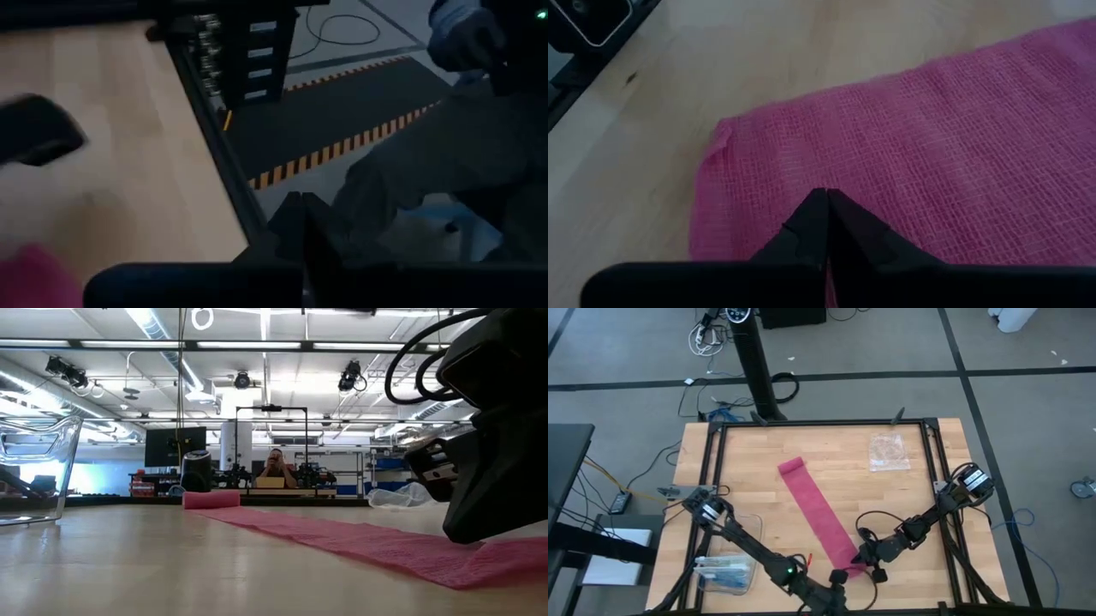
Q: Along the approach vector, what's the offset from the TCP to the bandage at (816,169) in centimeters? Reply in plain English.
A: 2 cm from the fingertips.
